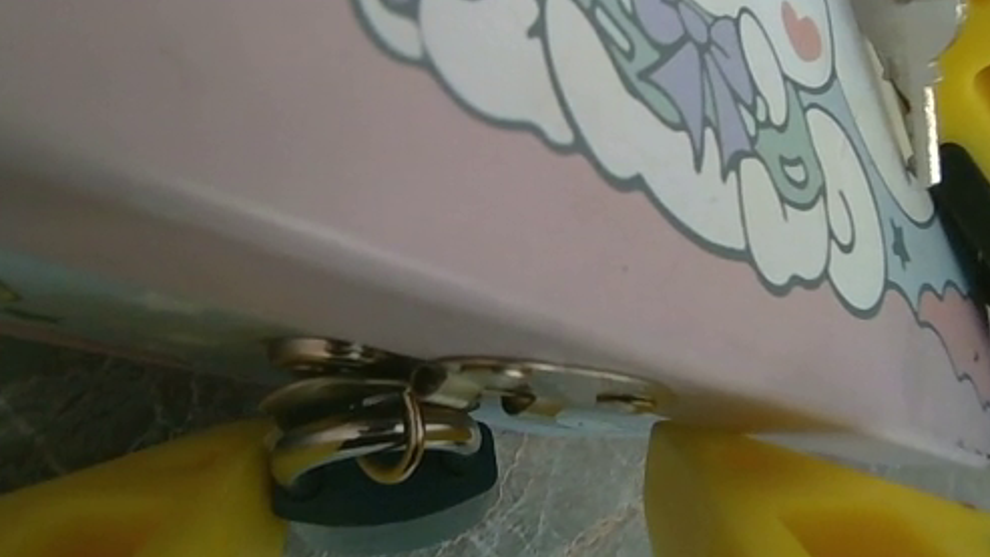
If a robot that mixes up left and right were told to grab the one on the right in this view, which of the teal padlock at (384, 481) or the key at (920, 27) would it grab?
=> The teal padlock
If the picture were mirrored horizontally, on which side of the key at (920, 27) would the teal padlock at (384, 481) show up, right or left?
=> Right
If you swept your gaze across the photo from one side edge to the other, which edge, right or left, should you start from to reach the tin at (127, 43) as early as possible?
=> Left
